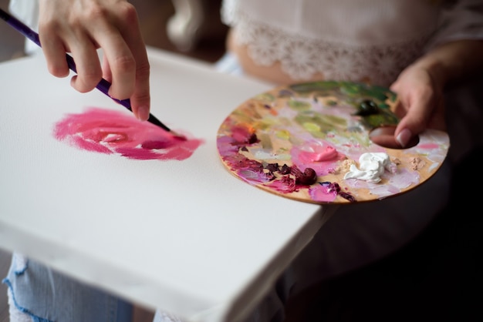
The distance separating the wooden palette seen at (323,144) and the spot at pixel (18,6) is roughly 500 mm.
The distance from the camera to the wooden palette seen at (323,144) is 965 mm.
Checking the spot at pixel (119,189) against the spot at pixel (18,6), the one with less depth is the spot at pixel (119,189).
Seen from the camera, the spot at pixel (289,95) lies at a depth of 1073 mm.
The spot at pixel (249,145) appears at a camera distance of 950 mm.
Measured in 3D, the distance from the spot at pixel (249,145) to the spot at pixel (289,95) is 151 mm.
